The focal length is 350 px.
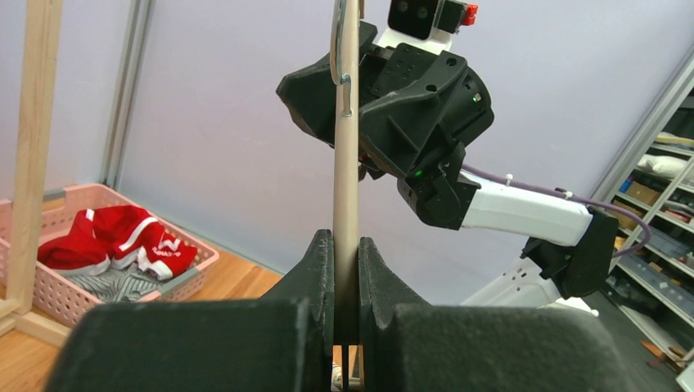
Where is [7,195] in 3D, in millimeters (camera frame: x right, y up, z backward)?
(-631, 7, -636)

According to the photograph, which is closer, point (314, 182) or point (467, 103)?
point (467, 103)

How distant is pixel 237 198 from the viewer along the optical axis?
84.4 centimetres

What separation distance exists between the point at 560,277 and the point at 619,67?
1.526ft

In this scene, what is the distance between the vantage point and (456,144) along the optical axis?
361 millimetres

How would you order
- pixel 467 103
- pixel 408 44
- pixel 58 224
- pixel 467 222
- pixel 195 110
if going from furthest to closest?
pixel 195 110 > pixel 58 224 > pixel 467 222 > pixel 467 103 > pixel 408 44

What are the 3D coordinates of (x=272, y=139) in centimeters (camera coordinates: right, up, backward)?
(-18.0, 13.4, -79.2)

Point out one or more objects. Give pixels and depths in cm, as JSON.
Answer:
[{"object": "pink basket", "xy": [67, 297], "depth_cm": 45.3}, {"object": "bar", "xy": [347, 163], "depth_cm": 14.6}, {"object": "red underwear", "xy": [114, 236], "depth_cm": 57.4}, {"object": "grey striped underwear", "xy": [123, 281], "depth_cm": 51.3}]

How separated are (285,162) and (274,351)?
790 millimetres

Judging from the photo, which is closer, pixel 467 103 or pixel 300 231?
pixel 467 103

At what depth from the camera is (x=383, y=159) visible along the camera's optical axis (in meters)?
0.238

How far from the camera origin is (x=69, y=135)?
27.90 inches

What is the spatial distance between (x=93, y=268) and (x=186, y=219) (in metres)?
0.355

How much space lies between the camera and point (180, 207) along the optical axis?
2.856 feet

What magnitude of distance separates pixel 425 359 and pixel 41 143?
48.9 centimetres

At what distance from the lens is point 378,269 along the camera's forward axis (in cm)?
10.5

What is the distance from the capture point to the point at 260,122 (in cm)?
78.3

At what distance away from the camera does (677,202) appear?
3724mm
